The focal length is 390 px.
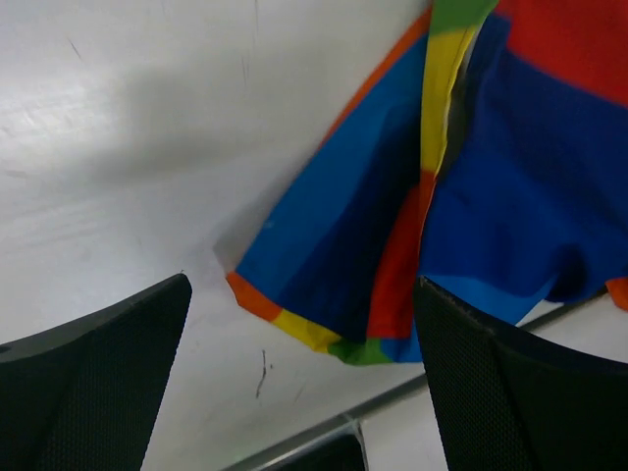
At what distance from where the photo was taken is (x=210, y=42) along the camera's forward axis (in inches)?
8.01

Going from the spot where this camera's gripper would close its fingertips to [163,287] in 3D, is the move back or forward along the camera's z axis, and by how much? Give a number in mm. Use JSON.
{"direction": "back", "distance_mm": 25}

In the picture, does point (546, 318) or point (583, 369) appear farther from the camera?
point (546, 318)

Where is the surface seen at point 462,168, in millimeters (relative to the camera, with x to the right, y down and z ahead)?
(73, -35, 189)

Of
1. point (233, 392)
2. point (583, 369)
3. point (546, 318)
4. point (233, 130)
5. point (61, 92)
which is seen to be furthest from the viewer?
point (546, 318)

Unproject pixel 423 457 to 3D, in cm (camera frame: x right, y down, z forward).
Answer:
(10.7, 21.4, 37.4)

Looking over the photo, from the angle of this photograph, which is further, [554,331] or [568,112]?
[554,331]

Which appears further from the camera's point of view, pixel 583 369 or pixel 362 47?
pixel 362 47

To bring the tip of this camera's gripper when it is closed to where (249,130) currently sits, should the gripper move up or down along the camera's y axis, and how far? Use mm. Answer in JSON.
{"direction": "up", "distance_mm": 80}

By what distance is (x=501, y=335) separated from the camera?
8.8 cm

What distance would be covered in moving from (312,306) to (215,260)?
0.073 m

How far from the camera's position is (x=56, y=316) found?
21.5 cm

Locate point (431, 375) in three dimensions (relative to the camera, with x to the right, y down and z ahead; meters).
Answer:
(0.038, 0.044, 0.123)

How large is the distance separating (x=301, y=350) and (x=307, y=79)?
188mm

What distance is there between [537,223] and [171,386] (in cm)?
24.4

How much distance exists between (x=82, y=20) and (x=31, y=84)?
0.039 metres

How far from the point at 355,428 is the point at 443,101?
0.271 metres

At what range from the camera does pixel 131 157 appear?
20.6 centimetres

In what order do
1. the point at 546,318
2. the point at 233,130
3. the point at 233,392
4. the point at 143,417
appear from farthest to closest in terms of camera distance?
the point at 546,318 → the point at 233,392 → the point at 233,130 → the point at 143,417

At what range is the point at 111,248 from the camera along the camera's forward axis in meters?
0.216

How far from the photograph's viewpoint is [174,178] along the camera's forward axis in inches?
8.56

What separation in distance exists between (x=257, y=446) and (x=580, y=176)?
0.287 meters

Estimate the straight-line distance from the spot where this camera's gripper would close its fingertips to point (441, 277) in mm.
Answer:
96

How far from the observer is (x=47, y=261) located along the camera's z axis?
20.5 cm

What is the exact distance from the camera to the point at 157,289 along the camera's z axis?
0.400ft

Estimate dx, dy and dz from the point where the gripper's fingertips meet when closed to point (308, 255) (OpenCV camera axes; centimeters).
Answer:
(0.3, -0.6, 10.3)

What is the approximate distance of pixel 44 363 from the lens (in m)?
0.069
